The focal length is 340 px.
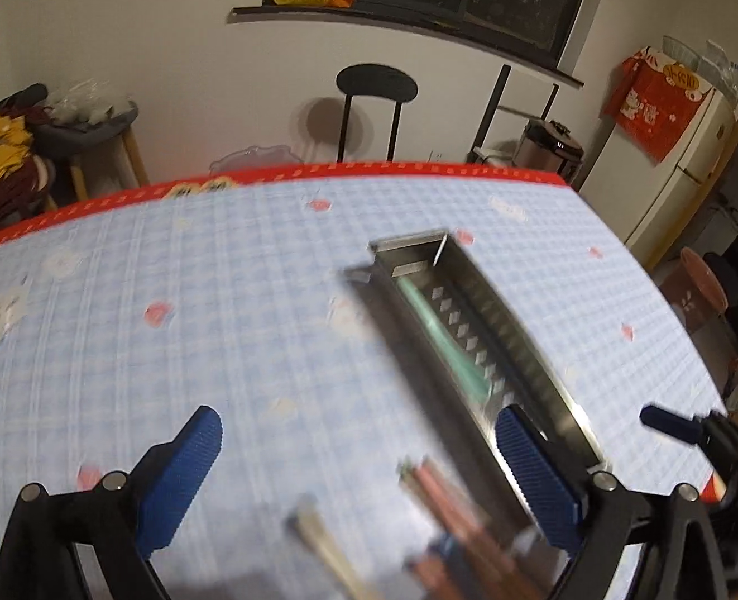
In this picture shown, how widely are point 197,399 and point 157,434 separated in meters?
0.04

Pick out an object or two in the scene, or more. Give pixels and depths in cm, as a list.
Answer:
- chopsticks (448, 515): 20.3 cm
- tray (544, 363): 26.5 cm

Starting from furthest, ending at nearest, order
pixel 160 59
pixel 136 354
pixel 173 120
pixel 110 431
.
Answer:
pixel 173 120 > pixel 160 59 > pixel 136 354 > pixel 110 431

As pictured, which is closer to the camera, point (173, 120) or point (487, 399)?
point (487, 399)

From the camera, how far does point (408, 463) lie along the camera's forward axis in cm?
23.2

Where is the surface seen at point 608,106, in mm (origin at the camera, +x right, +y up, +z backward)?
(1322, 1080, -1328)

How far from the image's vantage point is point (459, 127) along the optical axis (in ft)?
4.31

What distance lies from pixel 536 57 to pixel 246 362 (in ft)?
5.72

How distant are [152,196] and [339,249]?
262 mm

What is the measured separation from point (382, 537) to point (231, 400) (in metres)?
0.15

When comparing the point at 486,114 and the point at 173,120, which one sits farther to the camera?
the point at 486,114

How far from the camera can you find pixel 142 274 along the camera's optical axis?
11.45 inches

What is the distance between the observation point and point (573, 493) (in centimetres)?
6.1

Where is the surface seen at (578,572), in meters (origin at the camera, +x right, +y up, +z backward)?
(0.038, -0.048, -0.038)

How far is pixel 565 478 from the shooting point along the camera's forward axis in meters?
0.07

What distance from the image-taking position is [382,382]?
0.27m

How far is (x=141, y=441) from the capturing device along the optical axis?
19.8 centimetres

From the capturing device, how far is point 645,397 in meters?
0.31
